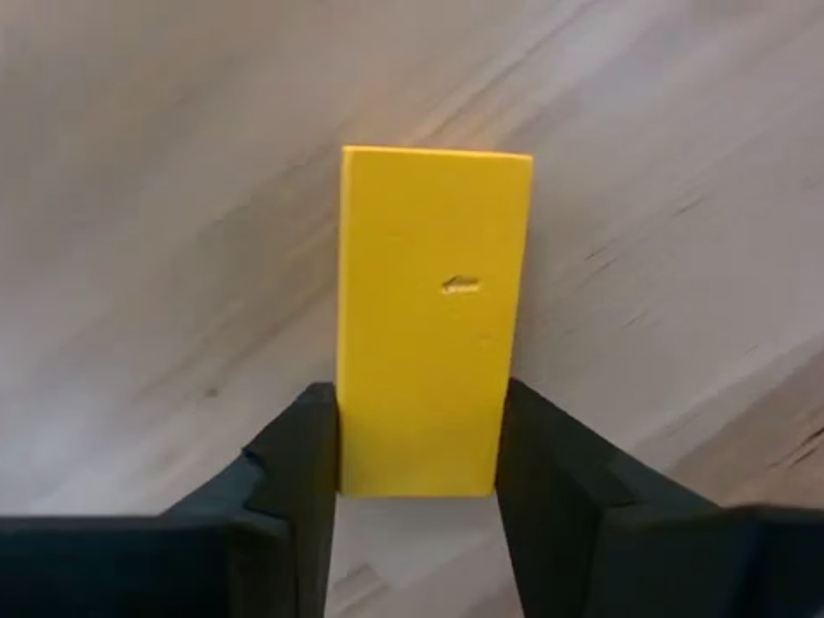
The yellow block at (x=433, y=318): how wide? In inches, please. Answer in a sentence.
The width of the yellow block at (x=433, y=318) is 1.1 in.

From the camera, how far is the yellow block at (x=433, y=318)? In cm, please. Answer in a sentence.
The estimated depth of the yellow block at (x=433, y=318) from the camera is 8.9 cm.

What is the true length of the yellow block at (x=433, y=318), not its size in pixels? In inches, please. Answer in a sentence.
The estimate for the length of the yellow block at (x=433, y=318) is 2.3 in.

